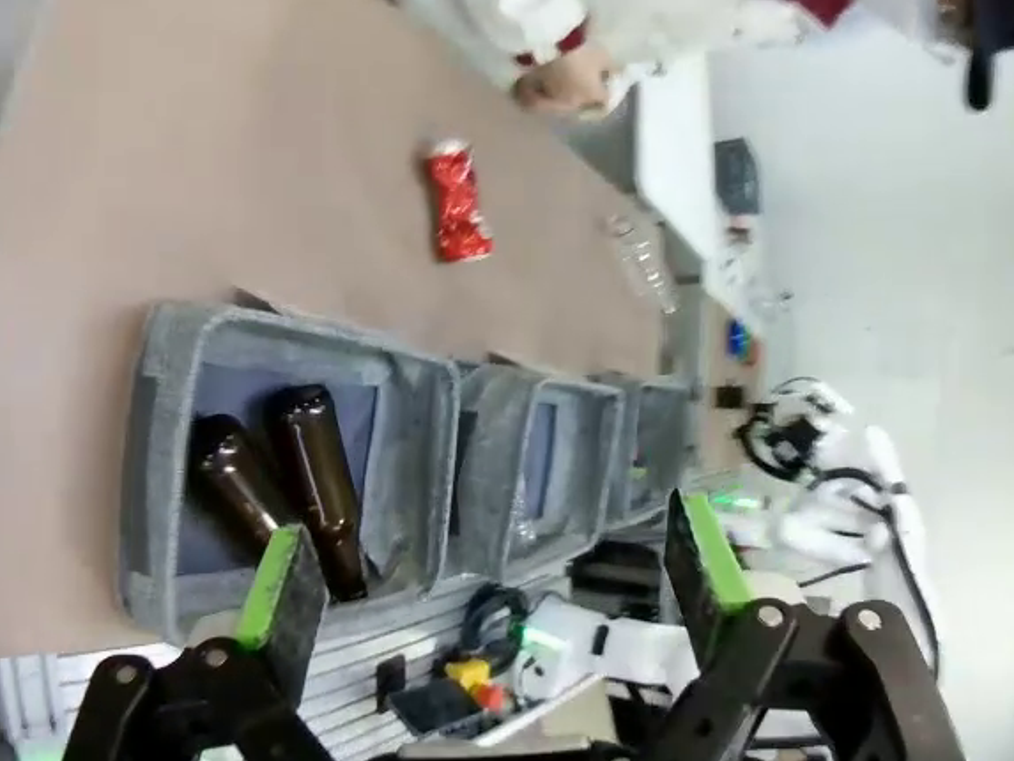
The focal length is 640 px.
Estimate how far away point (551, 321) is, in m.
0.89
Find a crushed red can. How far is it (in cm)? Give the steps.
Position in the image: (464, 239)
Opposite edges: (450, 141), (467, 258)
Size in the image = sqrt((467 - 450)^2 + (258 - 141)^2) = 118 px
Physical size ≈ 12.2 cm
Depth = focal length * physical size / size in the image = 640 * 12.2 / 118 = 66.2 cm
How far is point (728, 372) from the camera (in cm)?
229.3
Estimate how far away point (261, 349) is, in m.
0.47
